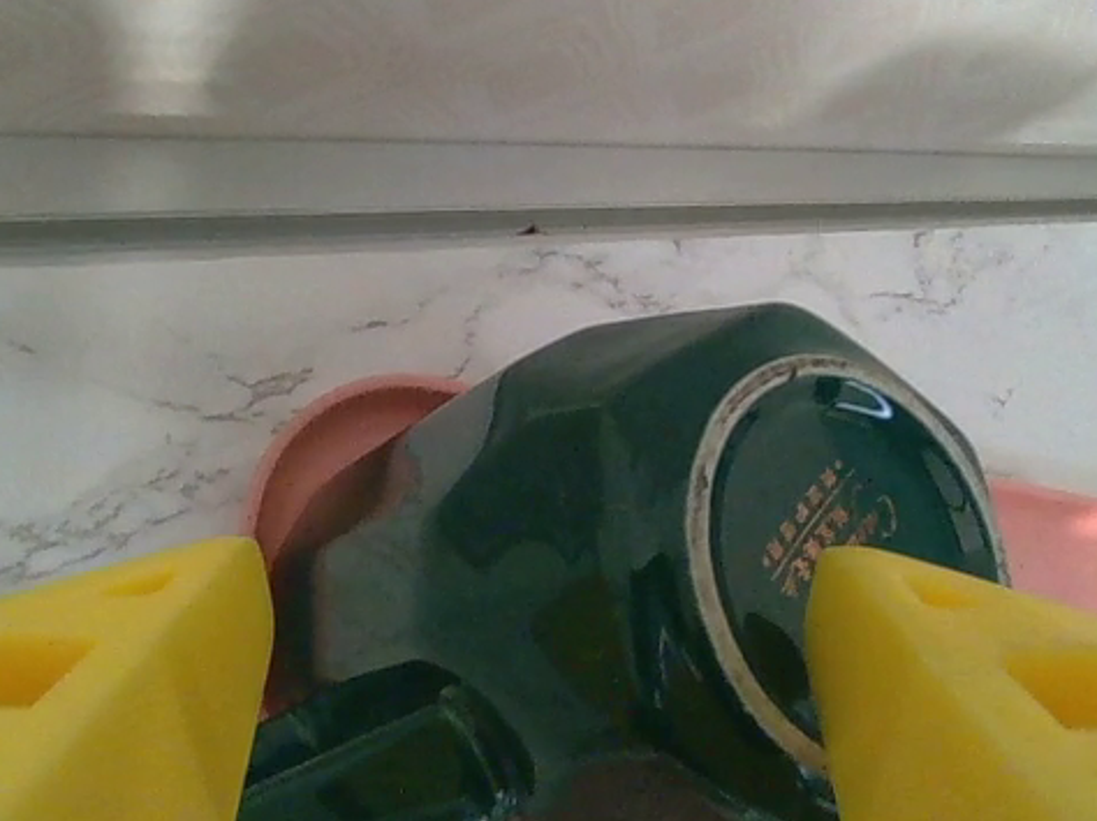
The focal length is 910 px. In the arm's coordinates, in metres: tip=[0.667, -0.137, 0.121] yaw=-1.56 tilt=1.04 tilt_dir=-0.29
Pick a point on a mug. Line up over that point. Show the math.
Mug: at (582, 521)
Spot straight below the gripper: (540, 590)
Offset right in the picture ≈ 0.002 m
Offset up in the picture ≈ 0.007 m
Picture right, in the arm's axes = (cos(yaw), sin(yaw)) = (cos(-1.56), sin(-1.56)) = (0.011, -1.000)
Picture up, in the arm's axes = (-sin(yaw), cos(yaw)) = (1.000, 0.011)
Move = offset right × picture right + offset up × picture up = 0.002 × (0.011, -1.000) + 0.007 × (1.000, 0.011) = (0.007, -0.002) m
Goal = tip + move = (0.667, -0.137) + (0.007, -0.002) = (0.674, -0.139) m
Distance to move = √(0.007² + (-0.002)²) = 0.007 m
Lined up already (within 0.02 m)? 0.007 < 0.02, so yes
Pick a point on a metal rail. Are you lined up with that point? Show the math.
Metal rail: at (489, 186)
Spot straight below the gripper: (540, 590)
Offset right in the picture ≈ 0.037 m (measured in the arm's xy plane; from this camera angle, the point appears left of the landing spot)
Offset up in the picture ≈ 0.127 m
Picture right, in the arm's axes = (cos(yaw), sin(yaw)) = (cos(-1.56), sin(-1.56)) = (0.011, -1.000)
Picture up, in the arm's axes = (-sin(yaw), cos(yaw)) = (1.000, 0.011)
Move = offset right × picture right + offset up × picture up = 0.037 × (0.011, -1.000) + 0.127 × (1.000, 0.011) = (0.127, -0.036) m
Goal = tip + move = (0.667, -0.137) + (0.127, -0.036) = (0.794, -0.173) m
Distance to move = √(0.127² + (-0.036)²) = 0.132 m
Lined up (within 0.02 m)? 0.132 ≥ 0.02, so no
